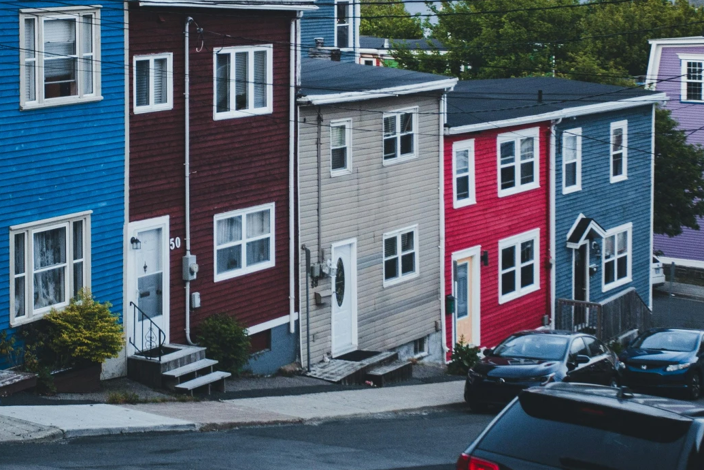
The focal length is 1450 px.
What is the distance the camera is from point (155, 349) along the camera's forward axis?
26.7 meters

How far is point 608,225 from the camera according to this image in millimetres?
44486

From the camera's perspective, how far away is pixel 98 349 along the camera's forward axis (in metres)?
24.8

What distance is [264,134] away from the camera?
1186 inches

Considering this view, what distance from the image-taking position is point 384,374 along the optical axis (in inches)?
1257

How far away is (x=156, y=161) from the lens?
27258mm

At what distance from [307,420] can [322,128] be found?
8.64 meters

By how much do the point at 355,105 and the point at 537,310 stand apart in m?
11.4

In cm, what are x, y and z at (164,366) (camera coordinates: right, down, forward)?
(-338, 235, 2600)

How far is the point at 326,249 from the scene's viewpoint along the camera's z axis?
31954 mm

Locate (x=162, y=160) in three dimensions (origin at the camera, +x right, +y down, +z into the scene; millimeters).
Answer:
(-3612, -1421, 27434)

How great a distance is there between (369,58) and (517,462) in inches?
2236

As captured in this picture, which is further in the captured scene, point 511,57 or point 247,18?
point 511,57

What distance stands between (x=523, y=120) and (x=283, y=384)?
496 inches

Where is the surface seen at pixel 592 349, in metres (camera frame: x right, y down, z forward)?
(4.86, 2.32, 29.83)

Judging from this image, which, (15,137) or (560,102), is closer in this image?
(15,137)

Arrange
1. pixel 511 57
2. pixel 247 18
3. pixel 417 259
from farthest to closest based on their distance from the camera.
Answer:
pixel 511 57 → pixel 417 259 → pixel 247 18

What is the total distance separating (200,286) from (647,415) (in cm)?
1989

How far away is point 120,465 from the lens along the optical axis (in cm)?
1727

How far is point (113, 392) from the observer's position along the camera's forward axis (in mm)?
24620

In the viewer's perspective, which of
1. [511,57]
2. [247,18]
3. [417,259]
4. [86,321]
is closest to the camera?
[86,321]

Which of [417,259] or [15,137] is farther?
[417,259]

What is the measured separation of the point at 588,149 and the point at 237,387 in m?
17.9
